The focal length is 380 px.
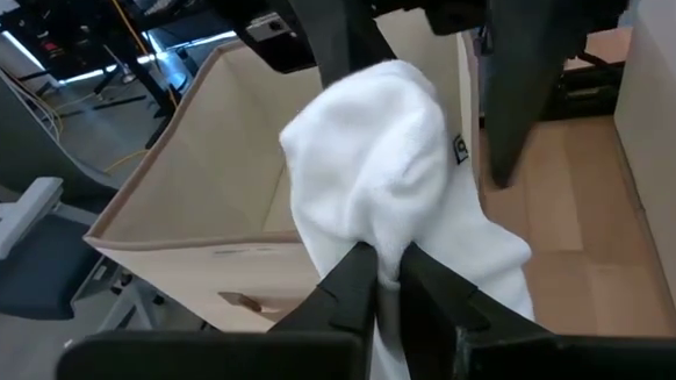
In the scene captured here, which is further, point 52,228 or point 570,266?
point 52,228

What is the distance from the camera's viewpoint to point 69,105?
4.097 meters

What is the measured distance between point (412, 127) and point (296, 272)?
0.181 metres

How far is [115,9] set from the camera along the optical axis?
6.376 ft

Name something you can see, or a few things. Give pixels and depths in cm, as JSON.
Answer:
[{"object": "white garment", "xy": [387, 166], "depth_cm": 9.8}]

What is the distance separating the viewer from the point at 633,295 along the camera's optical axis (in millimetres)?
314

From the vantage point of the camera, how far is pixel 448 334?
61mm

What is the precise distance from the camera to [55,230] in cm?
132.9

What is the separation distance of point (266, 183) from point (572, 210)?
1.228ft

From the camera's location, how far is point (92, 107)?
12.485 ft

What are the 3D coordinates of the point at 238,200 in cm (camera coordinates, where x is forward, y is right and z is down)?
(46.8, -12.3, 1.3)

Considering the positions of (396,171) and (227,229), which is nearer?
(396,171)

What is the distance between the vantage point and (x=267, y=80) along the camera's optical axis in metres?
0.486

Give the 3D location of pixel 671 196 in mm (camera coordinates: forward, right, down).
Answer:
(292, 263, 5)

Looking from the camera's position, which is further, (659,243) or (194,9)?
(194,9)

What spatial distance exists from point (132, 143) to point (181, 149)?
9.728 ft

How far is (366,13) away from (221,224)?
0.357 meters

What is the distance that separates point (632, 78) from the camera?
0.377 meters
